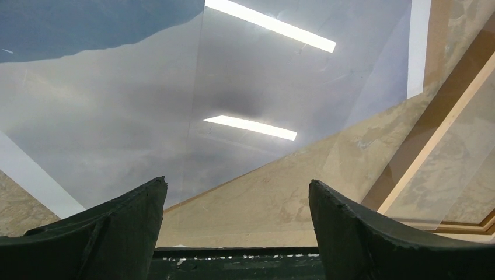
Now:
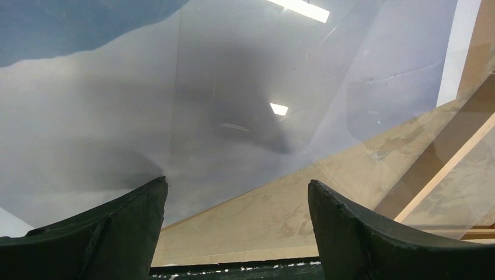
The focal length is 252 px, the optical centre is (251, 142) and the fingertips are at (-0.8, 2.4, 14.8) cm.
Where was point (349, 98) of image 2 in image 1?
[332, 89]
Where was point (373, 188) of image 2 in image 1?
[361, 176]
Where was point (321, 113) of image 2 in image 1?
[309, 102]
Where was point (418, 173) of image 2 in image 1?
[399, 161]
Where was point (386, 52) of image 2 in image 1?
[359, 50]
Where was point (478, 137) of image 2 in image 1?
[445, 126]
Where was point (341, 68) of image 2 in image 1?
[324, 62]
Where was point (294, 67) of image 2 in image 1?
[285, 62]
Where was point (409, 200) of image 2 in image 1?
[391, 189]
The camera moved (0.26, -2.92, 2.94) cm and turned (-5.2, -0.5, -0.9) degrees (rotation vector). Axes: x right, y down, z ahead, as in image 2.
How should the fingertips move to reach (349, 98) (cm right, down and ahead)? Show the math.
Same point in image 1: (332, 89)
Lens distortion: small
Without the rotation = (332, 89) rotated by (5.2, 0.5, 0.9) degrees = (337, 66)
Parallax in y = 66 − 98 = -32 px
Pixels from centre = 66 − 142 = -76 px
Depth = (focal length × move down − pixels from centre × move ahead) ÷ parallax = (252 × (-2.92) − (-76) × 2.94) ÷ (-32) = (-735.84 − (-223.44)) ÷ (-32) = -512.4 ÷ (-32) = 16.0 cm
Right of the camera = (x − centre x) × depth ÷ focal length = (349 − 251) × 16.0 ÷ 252 = 6.2 cm
Down from the camera = (y − centre y) × depth ÷ focal length = (98 − 142) × 16.0 ÷ 252 = -2.8 cm
From the fingertips = (right, down, depth) − fingertips = (6.2, -2.8, 16.0) − (-0.8, 2.4, 14.8) = (7.0, -5.2, 1.2) cm
Between the fingers? no
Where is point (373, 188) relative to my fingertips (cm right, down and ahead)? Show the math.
Same point in image 1: (361, 176)
Lens distortion: small
Without the rotation = (361, 176) rotated by (5.2, 0.5, 0.9) degrees = (362, 155)
Parallax in y = 155 − 188 = -33 px
Pixels from centre = 155 − 142 = 13 px
Depth = (focal length × move down − pixels from centre × move ahead) ÷ parallax = (252 × (-2.92) − 13 × 2.94) ÷ (-33) = (-735.84 − 38.22) ÷ (-33) = -774.06 ÷ (-33) = 23.5 cm
Right of the camera ≈ 11.5 cm
Down from the camera ≈ 4.4 cm
From the fingertips = (right, down, depth) − fingertips = (11.5, 4.4, 23.5) − (-0.8, 2.4, 14.8) = (12.3, 2.0, 8.7) cm
Between the fingers? no
